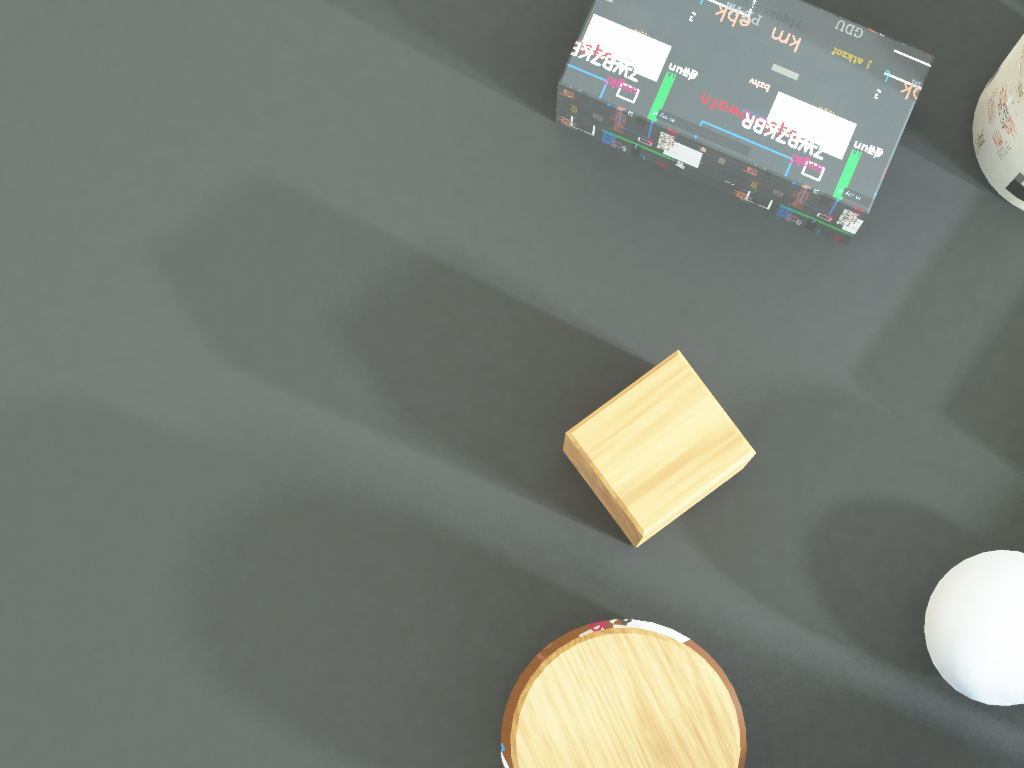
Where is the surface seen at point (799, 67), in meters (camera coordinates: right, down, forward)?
(0.103, -0.113, 1.124)

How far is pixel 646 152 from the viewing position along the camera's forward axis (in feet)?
3.867

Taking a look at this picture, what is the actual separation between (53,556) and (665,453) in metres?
0.240

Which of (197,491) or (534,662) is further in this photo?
(197,491)

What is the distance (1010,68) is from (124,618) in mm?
384

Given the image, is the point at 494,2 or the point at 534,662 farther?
the point at 494,2

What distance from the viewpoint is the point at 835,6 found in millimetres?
1202

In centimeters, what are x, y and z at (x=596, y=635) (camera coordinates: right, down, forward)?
(2.9, 8.7, 108.1)

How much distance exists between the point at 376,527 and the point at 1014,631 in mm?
241

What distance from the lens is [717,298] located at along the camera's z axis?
3.903ft

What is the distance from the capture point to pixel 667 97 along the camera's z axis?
112.2 centimetres

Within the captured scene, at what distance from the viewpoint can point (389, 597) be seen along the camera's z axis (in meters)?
1.177

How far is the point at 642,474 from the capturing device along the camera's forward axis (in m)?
1.109

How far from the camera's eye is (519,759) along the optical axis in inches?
42.34

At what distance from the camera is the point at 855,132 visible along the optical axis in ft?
3.678

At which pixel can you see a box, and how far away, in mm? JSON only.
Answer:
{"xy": [748, 100], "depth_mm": 1122}

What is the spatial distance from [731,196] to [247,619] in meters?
0.243
